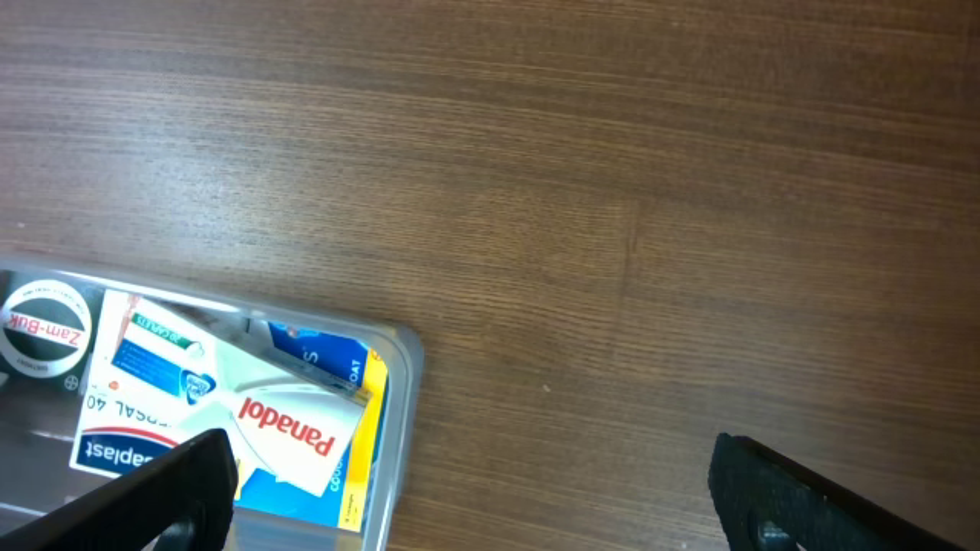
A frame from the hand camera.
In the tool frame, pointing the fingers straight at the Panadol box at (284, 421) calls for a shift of 9.7 cm left and 9.2 cm down.
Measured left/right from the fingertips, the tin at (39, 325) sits 25.4 cm left.
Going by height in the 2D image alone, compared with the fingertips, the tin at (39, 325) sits higher.
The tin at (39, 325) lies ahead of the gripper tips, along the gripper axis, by 16.7 cm.
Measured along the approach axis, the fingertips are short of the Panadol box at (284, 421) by 11.4 cm.
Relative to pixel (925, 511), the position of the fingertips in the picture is higher.
